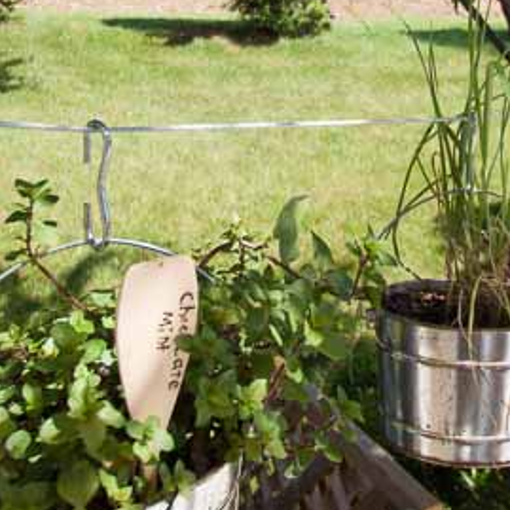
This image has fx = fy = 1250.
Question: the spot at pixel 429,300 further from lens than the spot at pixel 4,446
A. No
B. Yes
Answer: B

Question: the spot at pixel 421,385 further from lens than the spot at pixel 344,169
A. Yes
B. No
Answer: B

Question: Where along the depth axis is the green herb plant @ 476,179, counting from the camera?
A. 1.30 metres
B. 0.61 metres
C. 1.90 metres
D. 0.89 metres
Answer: A

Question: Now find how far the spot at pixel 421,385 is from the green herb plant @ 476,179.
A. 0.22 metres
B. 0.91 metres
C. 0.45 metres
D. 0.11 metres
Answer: A

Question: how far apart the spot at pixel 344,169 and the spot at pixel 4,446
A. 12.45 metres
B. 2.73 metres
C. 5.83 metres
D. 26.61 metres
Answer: B

